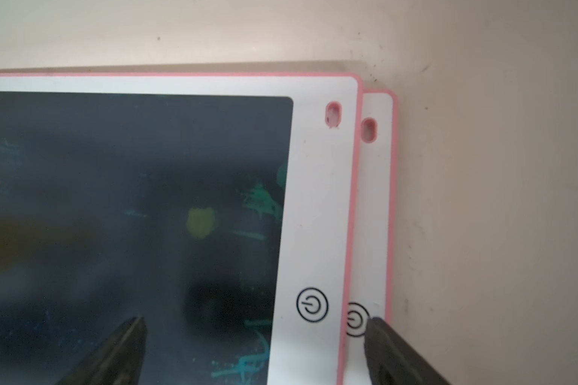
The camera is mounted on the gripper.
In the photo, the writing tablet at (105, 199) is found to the left of the gripper.
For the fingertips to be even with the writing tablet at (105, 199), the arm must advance 4.5cm.
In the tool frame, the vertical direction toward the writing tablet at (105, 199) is up.
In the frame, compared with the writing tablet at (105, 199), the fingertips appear lower.
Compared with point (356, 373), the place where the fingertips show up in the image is higher.
